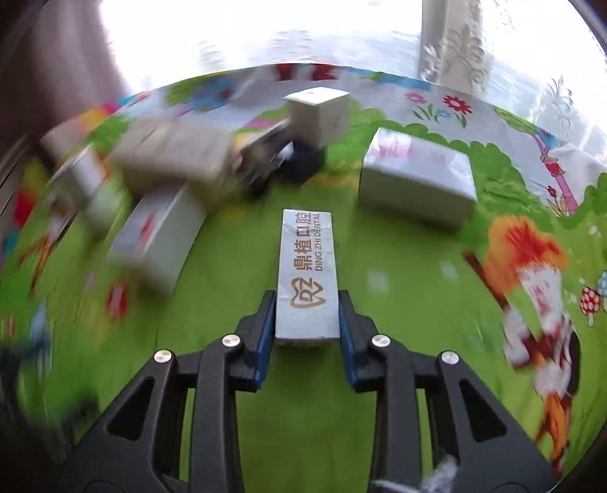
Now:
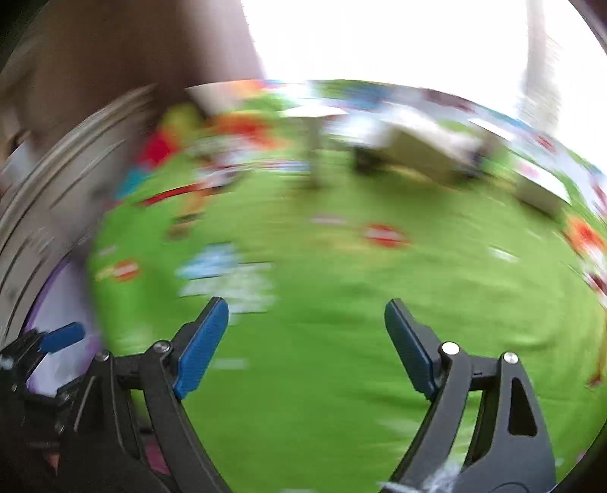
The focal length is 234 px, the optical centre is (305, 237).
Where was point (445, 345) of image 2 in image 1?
on the gripper
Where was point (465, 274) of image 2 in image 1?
hidden
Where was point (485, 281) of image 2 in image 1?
hidden
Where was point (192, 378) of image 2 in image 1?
on the gripper
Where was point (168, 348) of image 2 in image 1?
on the gripper
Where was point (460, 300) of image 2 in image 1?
hidden
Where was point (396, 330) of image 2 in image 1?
on the gripper
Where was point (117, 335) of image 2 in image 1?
out of view
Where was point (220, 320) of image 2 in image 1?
on the gripper
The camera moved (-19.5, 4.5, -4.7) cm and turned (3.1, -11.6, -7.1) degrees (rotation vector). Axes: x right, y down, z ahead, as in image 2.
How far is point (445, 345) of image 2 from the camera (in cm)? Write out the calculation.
Same point in image 1: it moves with the camera, so can't triangulate
Estimated depth ≈ 6.8 cm
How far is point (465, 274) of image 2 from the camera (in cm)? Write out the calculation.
Same point in image 1: hidden, so can't triangulate
Estimated depth ≈ 16.2 cm
